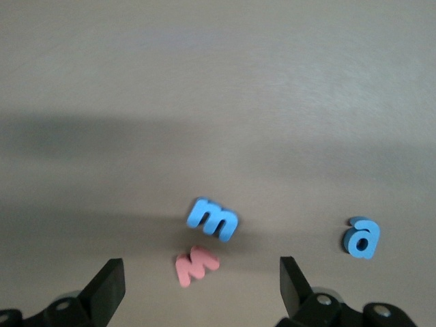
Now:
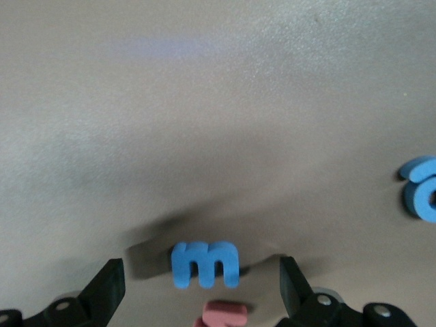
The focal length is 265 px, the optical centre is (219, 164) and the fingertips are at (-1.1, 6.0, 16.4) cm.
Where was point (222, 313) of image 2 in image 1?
[205, 255]
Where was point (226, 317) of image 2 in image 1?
[206, 260]
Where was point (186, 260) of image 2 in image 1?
[204, 210]
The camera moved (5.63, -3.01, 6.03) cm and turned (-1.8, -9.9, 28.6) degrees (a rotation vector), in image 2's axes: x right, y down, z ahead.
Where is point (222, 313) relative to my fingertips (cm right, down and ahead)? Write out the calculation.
Match in image 1: (205, 255)
Lens distortion: small
With the camera's turn undone = (205, 255) rotated by (1.8, 9.9, -28.6) degrees = (293, 232)
Disparity in y = 232 - 313 = -81 px
Pixels from centre = 232 - 164 = 68 px
Depth = (focal length * move down - pixels from centre * move ahead) / disparity = (265 * (-3.01) - 68 * 6.03) / (-81) = (-797.65 - 410.04) / (-81) = -1207.69 / (-81) = 14.9 cm
Right of the camera = (x - centre x) * depth / focal length = (222 - 219) * 14.9 / 265 = 0.2 cm
Down from the camera = (y - centre y) * depth / focal length = (313 - 164) * 14.9 / 265 = 8.4 cm
From the fingertips = (right, down, depth) - fingertips = (0.2, 8.4, 14.9) - (-1.1, 6.0, 16.4) = (1.3, 2.4, -1.5) cm
Would the fingertips close on that exact spot? no
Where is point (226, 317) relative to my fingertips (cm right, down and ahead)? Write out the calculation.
Match in image 1: (206, 260)
Lens distortion: small
With the camera's turn undone = (206, 260) rotated by (1.8, 9.9, -28.6) degrees = (296, 236)
Disparity in y = 236 - 317 = -81 px
Pixels from centre = 236 - 164 = 72 px
Depth = (focal length * move down - pixels from centre * move ahead) / disparity = (265 * (-3.01) - 72 * 6.03) / (-81) = (-797.65 - 434.16) / (-81) = -1231.81 / (-81) = 15.2 cm
Right of the camera = (x - centre x) * depth / focal length = (226 - 219) * 15.2 / 265 = 0.4 cm
Down from the camera = (y - centre y) * depth / focal length = (317 - 164) * 15.2 / 265 = 8.8 cm
From the fingertips = (right, down, depth) - fingertips = (0.4, 8.8, 15.2) - (-1.1, 6.0, 16.4) = (1.5, 2.8, -1.2) cm
Would the fingertips close on that exact spot? no
